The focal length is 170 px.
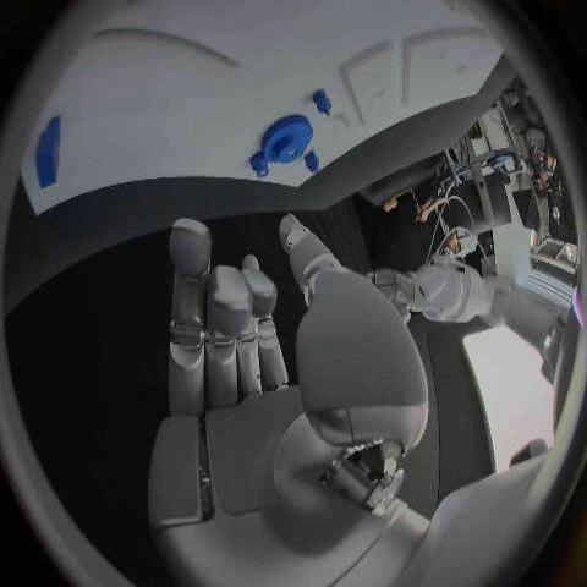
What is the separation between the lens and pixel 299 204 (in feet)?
1.555

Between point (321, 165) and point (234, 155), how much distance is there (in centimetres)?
17.9

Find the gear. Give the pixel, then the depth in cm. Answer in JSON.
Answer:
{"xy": [287, 137], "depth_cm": 14.0}

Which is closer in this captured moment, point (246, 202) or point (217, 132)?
point (217, 132)

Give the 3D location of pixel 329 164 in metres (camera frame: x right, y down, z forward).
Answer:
(0.081, -0.205, 0.283)

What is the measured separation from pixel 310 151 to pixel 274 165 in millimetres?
55

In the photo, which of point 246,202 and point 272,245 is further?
point 272,245

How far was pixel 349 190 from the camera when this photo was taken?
0.540 meters

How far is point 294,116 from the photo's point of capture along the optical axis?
0.127m

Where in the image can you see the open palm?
(246, 454)

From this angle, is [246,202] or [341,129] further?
[246,202]

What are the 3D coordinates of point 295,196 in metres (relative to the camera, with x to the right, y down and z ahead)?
(0.017, -0.198, 0.393)

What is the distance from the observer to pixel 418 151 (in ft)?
1.050

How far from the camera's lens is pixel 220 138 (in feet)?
0.385

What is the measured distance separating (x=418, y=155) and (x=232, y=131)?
579mm

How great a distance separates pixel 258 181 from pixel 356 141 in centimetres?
17.1

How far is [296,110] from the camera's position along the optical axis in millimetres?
122

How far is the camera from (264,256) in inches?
31.68

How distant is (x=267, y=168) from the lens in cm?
17.3
